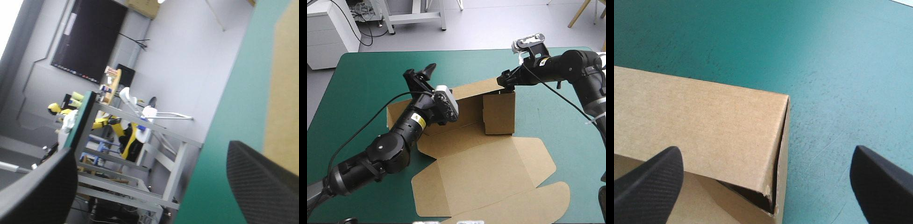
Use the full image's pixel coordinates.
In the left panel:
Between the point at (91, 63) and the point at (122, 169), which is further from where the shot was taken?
The point at (91, 63) is the farther one.
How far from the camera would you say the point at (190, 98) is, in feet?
Maybe 9 feet.
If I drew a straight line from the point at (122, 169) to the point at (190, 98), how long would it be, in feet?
Approximately 6 feet.
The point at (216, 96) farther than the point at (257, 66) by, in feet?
The point at (216, 96) sits 6 feet further back.
